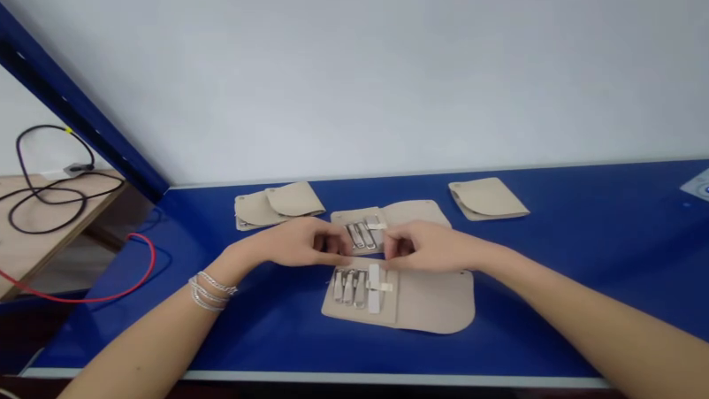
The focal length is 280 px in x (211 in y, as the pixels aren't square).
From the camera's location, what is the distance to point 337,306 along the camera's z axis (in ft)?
0.937

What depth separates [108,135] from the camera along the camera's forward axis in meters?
0.405

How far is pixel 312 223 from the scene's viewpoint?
12.38 inches

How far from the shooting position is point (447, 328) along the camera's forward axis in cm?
26.9

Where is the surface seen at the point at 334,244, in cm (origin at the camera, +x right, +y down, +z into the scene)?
(-2.6, 7.6, 35.0)

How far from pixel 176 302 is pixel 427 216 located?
0.337 metres

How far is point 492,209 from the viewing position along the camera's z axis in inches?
16.07

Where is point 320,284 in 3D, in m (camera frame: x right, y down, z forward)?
(-0.041, 0.136, 0.317)

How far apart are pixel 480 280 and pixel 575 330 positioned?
9.5 centimetres

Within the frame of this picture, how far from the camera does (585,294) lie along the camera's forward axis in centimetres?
23.3

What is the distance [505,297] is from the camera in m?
0.298

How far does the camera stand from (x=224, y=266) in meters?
0.262

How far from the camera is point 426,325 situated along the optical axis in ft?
0.882

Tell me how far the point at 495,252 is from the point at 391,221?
155 millimetres

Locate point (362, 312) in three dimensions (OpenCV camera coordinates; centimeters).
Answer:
(0.9, 16.0, 27.8)
